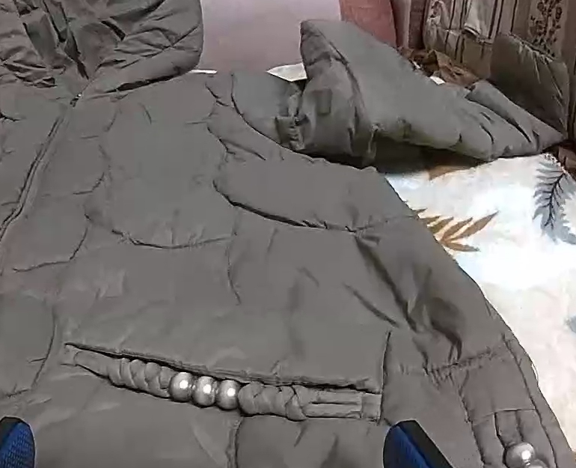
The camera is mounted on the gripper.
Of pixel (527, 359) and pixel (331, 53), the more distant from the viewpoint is pixel (331, 53).
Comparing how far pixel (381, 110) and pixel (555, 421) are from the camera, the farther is pixel (381, 110).
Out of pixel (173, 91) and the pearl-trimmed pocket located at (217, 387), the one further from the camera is pixel (173, 91).
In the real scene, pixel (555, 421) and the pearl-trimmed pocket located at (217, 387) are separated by 5.6 inches, point to point.
